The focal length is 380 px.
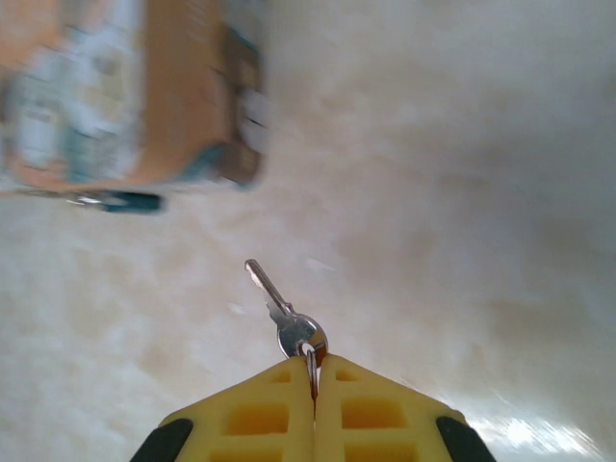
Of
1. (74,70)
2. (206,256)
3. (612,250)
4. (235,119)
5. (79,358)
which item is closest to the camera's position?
(612,250)

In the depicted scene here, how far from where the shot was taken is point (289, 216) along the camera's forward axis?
7.12 inches

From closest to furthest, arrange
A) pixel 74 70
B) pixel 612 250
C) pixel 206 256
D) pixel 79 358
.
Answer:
pixel 612 250 → pixel 74 70 → pixel 206 256 → pixel 79 358

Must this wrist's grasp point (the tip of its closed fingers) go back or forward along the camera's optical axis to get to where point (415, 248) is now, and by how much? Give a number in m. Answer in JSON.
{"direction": "forward", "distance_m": 0.058}

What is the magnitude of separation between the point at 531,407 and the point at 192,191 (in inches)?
7.26

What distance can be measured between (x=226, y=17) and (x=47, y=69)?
0.075m

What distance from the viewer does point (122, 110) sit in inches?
4.97

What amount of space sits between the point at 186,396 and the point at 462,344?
6.23 inches

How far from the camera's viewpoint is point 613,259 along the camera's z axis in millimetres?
120

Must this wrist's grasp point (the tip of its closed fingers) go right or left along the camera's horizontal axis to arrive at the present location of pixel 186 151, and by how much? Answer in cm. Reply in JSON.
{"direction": "left", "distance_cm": 4.7}

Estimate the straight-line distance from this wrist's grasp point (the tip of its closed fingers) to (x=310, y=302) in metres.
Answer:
0.083

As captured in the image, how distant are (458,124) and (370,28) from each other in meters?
0.057

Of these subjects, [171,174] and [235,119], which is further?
[235,119]

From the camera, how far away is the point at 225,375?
203 millimetres

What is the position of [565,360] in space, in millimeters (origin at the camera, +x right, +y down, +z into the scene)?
(87, 42, 126)

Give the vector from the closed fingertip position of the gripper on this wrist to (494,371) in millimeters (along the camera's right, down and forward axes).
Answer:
(67, 14, 44)

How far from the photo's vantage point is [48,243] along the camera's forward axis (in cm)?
29.3

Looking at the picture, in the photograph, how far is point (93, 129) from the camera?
0.135m

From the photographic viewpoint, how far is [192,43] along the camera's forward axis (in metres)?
0.143

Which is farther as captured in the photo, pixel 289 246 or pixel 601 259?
pixel 289 246

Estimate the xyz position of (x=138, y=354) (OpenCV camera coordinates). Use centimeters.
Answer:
(-10.8, 7.6, 24.0)

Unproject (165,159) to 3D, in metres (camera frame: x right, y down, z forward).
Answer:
(-0.051, -0.027, 0.135)

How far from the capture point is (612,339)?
12.0 cm

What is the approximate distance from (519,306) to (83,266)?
0.893ft

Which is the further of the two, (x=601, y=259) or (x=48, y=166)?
(x=48, y=166)

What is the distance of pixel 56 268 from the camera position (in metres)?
0.287
